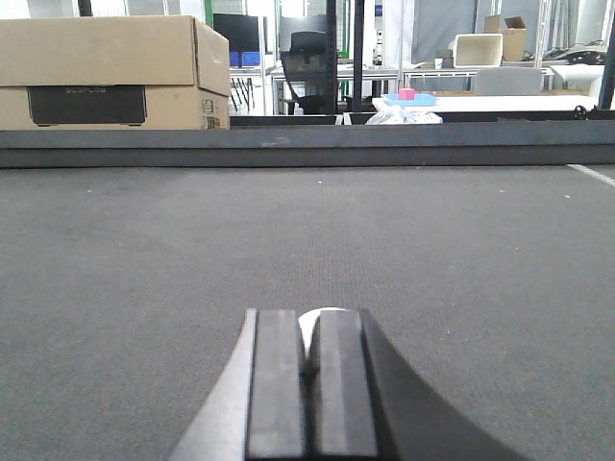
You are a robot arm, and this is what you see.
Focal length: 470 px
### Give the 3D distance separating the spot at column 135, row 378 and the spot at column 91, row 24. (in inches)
31.0 in

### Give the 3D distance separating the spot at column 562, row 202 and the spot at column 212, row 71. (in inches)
28.2 in

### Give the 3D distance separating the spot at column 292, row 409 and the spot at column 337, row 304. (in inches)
14.3 in

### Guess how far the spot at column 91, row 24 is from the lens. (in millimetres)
905 mm

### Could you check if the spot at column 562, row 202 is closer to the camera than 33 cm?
no

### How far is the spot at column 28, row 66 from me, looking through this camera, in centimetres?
93.1 cm

